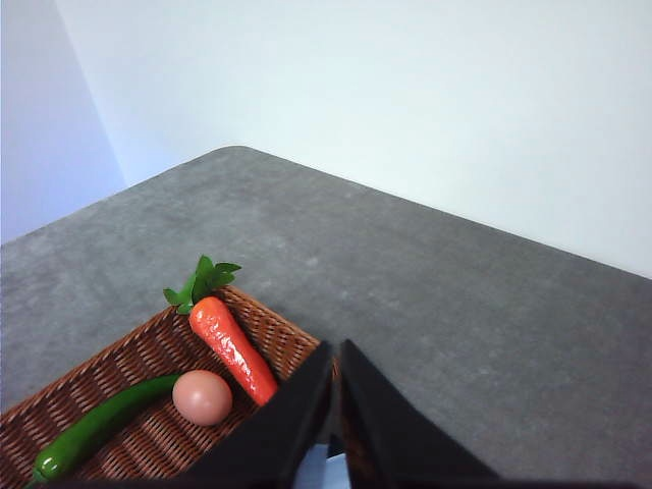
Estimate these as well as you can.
Given pixel (199,208) and the basket located at (143,408), return the one farther from the camera.
pixel (199,208)
Given pixel (628,186) and pixel (18,37), return the one farther from the camera.
pixel (18,37)
Given pixel (91,54) and pixel (215,122), return the one farther from the camera.
pixel (91,54)
Given pixel (363,389) and pixel (146,73), return the one farther from the camera.
pixel (146,73)
What's the spatial distance between the basket located at (143,408) and pixel (146,73) (centimeters)? Roughly is fine.
93
